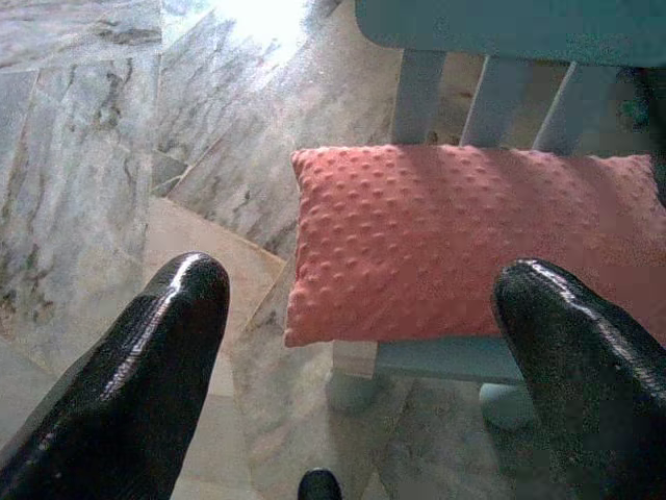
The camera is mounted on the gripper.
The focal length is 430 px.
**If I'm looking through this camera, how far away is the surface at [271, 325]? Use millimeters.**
811 millimeters, roughly.

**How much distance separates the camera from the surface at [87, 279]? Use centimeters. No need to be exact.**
I'd say 86 centimeters.

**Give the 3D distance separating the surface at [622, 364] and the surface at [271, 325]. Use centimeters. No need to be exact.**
Roughly 78 centimeters.

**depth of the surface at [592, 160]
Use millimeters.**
Looks like 518 millimeters.

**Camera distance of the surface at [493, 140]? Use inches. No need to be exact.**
Approximately 21 inches.

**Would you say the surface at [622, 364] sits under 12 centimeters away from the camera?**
yep

